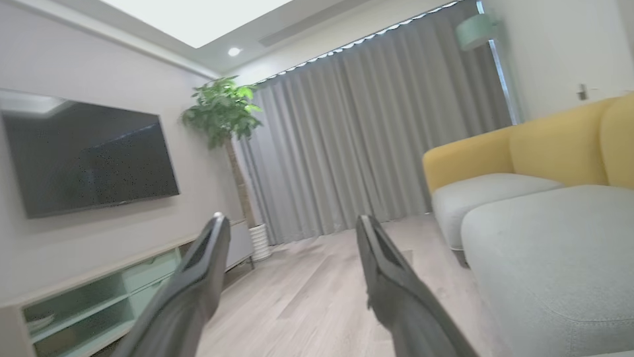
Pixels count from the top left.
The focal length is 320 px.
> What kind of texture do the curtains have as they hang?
They hang in vertical folds.
> By how much does the camera's distance to the potted plant near (221, 109) exceed its distance to the low cabinet near (85, 311)? Measure in m. Number only.
1.65
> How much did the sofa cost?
The photo can't tell us what the sofa cost.
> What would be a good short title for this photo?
Living room seen between gripper fingers
